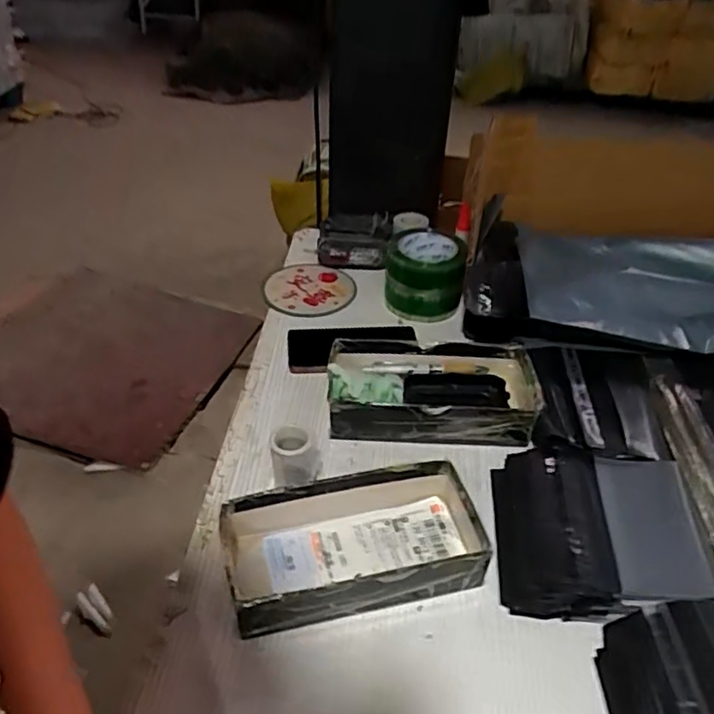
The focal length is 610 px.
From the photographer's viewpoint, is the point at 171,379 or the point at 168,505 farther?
the point at 171,379

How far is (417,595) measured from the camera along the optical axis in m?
0.522

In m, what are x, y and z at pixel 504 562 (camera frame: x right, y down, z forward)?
(0.133, 0.185, 0.553)

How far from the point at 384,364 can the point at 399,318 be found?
13.2 cm

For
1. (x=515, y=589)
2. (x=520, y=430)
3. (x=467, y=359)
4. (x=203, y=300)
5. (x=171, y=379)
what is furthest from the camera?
(x=203, y=300)

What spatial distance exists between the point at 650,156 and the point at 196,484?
129.0 cm

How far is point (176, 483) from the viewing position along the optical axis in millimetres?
1640

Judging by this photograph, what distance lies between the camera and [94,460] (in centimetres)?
165.4

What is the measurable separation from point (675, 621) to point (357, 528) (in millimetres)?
269

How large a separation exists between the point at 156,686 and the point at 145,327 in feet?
5.962

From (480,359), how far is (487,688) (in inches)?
13.68

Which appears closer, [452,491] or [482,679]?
[482,679]

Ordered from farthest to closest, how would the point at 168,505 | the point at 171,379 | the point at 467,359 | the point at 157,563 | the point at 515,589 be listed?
1. the point at 171,379
2. the point at 168,505
3. the point at 157,563
4. the point at 467,359
5. the point at 515,589

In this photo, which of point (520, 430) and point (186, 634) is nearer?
point (186, 634)

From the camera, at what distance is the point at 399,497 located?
58.2 cm

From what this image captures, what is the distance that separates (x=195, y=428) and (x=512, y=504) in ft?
4.279

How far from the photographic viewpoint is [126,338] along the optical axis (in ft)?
6.970

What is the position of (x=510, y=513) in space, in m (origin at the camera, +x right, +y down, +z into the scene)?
(0.145, 0.149, 0.582)

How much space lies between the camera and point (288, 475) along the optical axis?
58.3 centimetres

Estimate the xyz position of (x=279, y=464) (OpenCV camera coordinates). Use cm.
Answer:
(-7.4, 10.2, 58.1)

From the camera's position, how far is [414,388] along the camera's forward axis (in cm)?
66.6

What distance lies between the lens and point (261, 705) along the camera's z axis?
453 millimetres

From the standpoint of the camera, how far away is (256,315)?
219.9 centimetres
